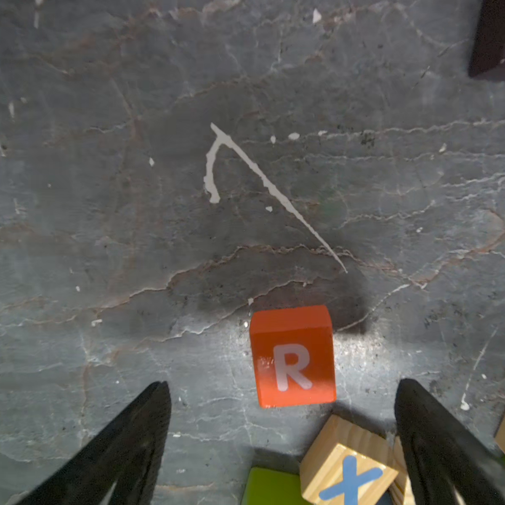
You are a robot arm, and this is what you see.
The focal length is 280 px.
Prompt: you're the gripper. is the plain wooden block located at (347, 463) less than 3 inches from your fingertips? (Y/N)
Response: Y.

